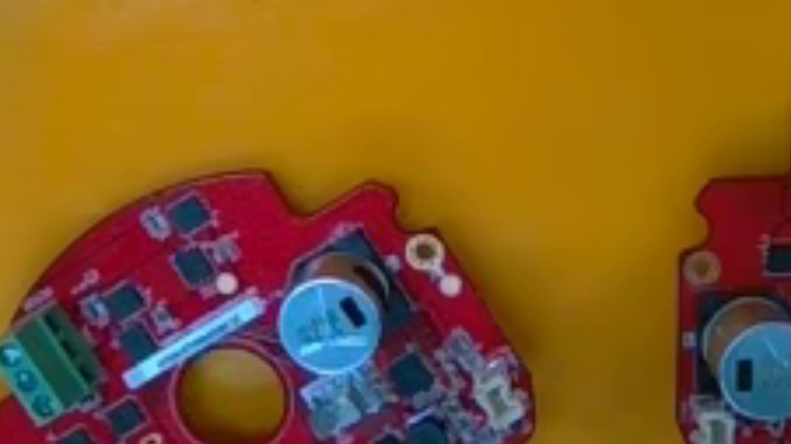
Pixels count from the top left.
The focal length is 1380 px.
### For the green connector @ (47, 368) to come late in a sideways sweep across the picture, which side should the sweep start on, right or left?
right

### If the green connector were knocked straight sideways toward the closer of the photo's left and right edges, which edge would it head for, left or right?
left

